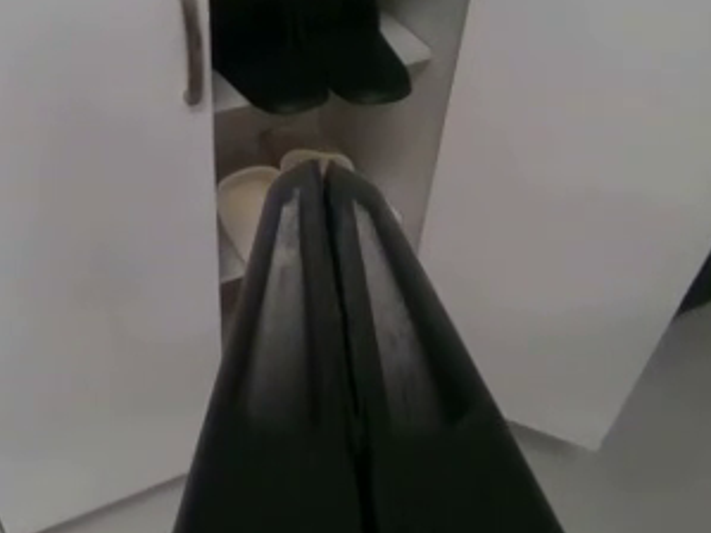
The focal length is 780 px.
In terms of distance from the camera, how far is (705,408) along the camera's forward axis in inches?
46.78

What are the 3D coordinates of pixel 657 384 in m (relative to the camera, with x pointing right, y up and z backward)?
(0.429, -0.168, -1.201)

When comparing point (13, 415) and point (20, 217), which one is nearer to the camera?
point (20, 217)

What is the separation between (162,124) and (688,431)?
924 millimetres

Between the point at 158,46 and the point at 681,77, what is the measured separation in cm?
38.5

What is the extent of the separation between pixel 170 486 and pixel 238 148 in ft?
1.280

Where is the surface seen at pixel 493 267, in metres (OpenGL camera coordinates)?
(0.131, 0.000, -0.784)

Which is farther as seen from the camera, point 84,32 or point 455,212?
point 455,212

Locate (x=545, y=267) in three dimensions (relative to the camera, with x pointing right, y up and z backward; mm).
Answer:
(175, 0, -764)

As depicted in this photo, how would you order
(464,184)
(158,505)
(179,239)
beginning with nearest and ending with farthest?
(179,239)
(464,184)
(158,505)

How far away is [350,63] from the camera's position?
25.82 inches

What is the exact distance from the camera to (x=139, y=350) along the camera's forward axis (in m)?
0.657

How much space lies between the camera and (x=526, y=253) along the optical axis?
0.760 meters

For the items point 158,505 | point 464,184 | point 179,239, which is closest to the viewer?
point 179,239

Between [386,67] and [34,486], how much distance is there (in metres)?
0.495

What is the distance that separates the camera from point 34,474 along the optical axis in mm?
693

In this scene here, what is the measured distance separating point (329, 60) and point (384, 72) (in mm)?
47

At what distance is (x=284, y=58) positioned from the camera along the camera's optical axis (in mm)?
643

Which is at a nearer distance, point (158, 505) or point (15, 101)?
point (15, 101)

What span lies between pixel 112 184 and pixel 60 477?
0.339 m

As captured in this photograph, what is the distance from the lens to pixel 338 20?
0.697 metres

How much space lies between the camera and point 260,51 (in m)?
0.647

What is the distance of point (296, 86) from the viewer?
2.038 ft
